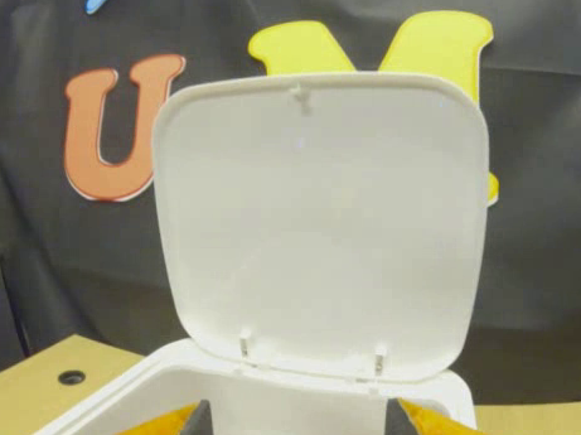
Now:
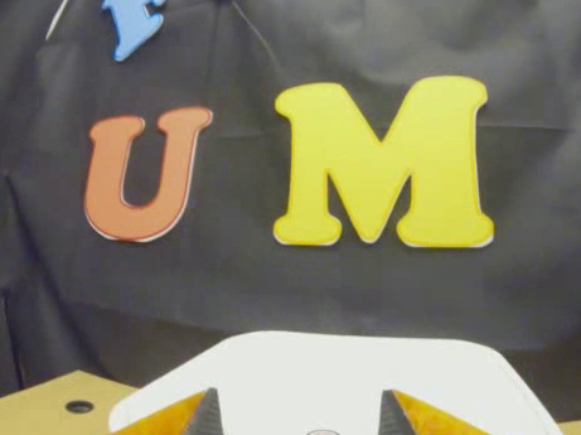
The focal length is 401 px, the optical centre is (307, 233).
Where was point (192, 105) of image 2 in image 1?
[164, 52]
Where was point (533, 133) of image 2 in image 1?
[549, 78]
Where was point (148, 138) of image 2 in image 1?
[121, 91]
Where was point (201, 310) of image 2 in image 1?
hidden
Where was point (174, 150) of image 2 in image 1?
[147, 102]
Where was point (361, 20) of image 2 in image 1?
out of view
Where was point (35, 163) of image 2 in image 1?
[17, 127]
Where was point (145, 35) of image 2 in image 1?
out of view
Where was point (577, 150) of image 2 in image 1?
out of view
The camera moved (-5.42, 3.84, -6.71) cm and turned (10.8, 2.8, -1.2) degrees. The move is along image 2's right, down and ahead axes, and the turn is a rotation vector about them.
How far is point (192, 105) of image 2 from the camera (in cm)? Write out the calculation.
In image 1: (164, 52)
Lens distortion: too large to triangulate
Depth by eye ≈ 73.8 cm
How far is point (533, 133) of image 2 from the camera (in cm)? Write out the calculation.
In image 1: (549, 78)
Lens distortion: too large to triangulate
Depth by eye ≈ 53.2 cm
